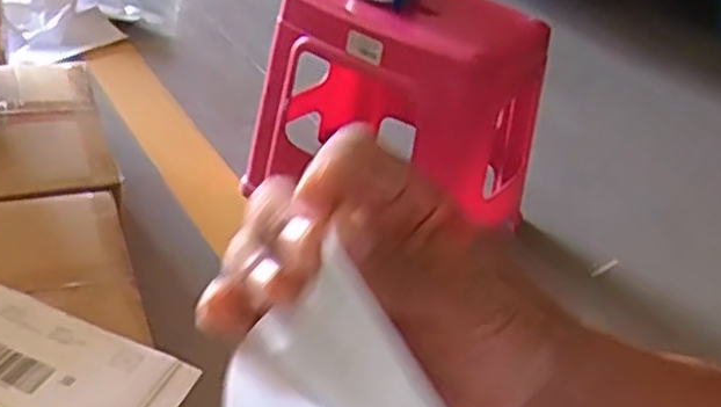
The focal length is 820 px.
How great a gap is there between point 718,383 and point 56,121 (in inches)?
30.68

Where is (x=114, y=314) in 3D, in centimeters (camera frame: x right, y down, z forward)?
(-21.8, 9.8, 72.1)

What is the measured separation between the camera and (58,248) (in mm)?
755

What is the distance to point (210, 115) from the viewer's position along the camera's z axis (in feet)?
4.11

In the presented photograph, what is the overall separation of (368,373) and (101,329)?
510mm

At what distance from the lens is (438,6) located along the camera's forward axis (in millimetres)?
1049

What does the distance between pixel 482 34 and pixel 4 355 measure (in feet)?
2.20

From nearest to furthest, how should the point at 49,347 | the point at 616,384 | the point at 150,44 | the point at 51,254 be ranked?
1. the point at 616,384
2. the point at 49,347
3. the point at 51,254
4. the point at 150,44

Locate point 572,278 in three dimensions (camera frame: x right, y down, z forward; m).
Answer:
(0.293, 0.104, 1.127)

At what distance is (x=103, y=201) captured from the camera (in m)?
0.81

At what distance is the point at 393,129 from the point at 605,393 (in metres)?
0.96

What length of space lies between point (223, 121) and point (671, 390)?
100.9 centimetres

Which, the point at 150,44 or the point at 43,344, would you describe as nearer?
the point at 43,344

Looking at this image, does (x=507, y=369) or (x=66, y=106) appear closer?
(x=507, y=369)

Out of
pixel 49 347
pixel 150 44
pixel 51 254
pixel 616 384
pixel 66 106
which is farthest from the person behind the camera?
pixel 150 44

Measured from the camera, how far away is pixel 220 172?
1.16 meters

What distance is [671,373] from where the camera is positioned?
0.989 ft

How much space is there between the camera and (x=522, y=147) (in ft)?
3.57

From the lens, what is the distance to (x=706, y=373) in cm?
30.7

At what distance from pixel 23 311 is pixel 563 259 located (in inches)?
28.51

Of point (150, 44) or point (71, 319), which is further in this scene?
point (150, 44)

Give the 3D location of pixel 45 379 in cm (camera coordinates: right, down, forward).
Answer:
(-24.0, 13.5, 62.3)

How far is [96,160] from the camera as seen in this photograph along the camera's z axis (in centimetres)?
87.8
